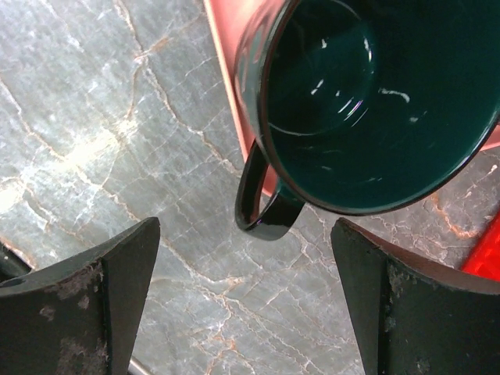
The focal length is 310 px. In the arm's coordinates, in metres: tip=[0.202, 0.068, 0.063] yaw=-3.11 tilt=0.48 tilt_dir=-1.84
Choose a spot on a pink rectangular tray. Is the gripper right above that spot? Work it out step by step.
Pink rectangular tray: at (230, 16)
Spot straight below the gripper: (231, 181)
Gap right in the picture ≈ 0.001 m
Gap up in the picture ≈ 0.093 m
Picture right, in the arm's axes = (cos(yaw), sin(yaw)) = (cos(-3.11), sin(-3.11)) = (-1.000, -0.032)
Picture up, in the arm's axes = (-sin(yaw), cos(yaw)) = (0.032, -1.000)
Move = gap right × picture right + gap up × picture up = 0.001 × (-1.000, -0.032) + 0.093 × (0.032, -1.000) = (0.002, -0.093) m
Target = tip + move = (0.202, 0.068) + (0.002, -0.093) = (0.204, -0.025) m
Distance to move = √(0.002² + (-0.093)²) = 0.093 m
Lined up (within 0.02 m)? 0.093 ≥ 0.02, so no
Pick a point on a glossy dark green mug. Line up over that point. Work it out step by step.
Glossy dark green mug: at (369, 98)
Spot straight below the gripper: (231, 181)
Gap right in the picture ≈ 0.074 m
Gap up in the picture ≈ 0.054 m
Picture right, in the arm's axes = (cos(yaw), sin(yaw)) = (cos(-3.11), sin(-3.11)) = (-1.000, -0.032)
Picture up, in the arm's axes = (-sin(yaw), cos(yaw)) = (0.032, -1.000)
Move = gap right × picture right + gap up × picture up = 0.074 × (-1.000, -0.032) + 0.054 × (0.032, -1.000) = (-0.072, -0.056) m
Target = tip + move = (0.202, 0.068) + (-0.072, -0.056) = (0.130, 0.012) m
Distance to move = √((-0.072)² + (-0.056)²) = 0.091 m
Lined up before the move (within 0.02 m)? 0.091 ≥ 0.02, so no
